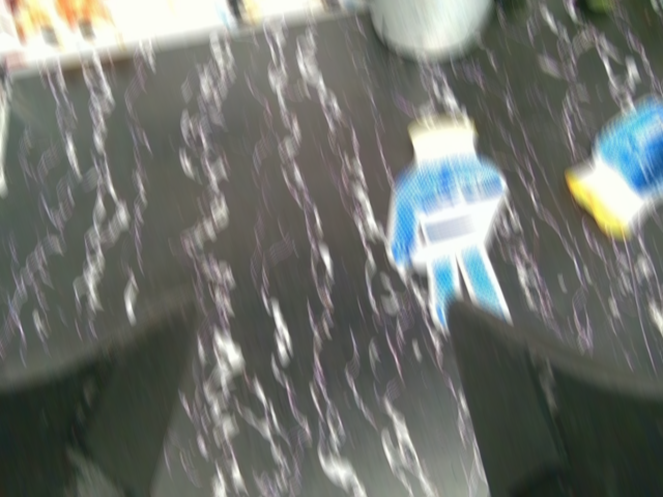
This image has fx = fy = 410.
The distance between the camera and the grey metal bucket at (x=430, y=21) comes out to 44.7 cm.
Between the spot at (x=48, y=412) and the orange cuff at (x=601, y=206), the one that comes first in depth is the spot at (x=48, y=412).
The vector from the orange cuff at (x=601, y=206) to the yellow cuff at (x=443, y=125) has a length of 17.5 cm.
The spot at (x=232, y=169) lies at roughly 44.9 cm from the camera.
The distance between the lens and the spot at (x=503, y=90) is 47.0 cm.
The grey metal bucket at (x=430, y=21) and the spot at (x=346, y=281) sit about 30.5 cm from each other.
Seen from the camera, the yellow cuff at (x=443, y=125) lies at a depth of 44.0 cm.
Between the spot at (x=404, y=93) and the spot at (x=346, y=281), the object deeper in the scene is the spot at (x=404, y=93).
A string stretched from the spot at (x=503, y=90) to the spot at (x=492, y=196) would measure 16.3 cm.
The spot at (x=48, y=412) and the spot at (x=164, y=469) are 32.8 cm apart.
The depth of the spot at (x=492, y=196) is 39.2 cm.
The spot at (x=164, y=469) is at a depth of 34.4 cm.
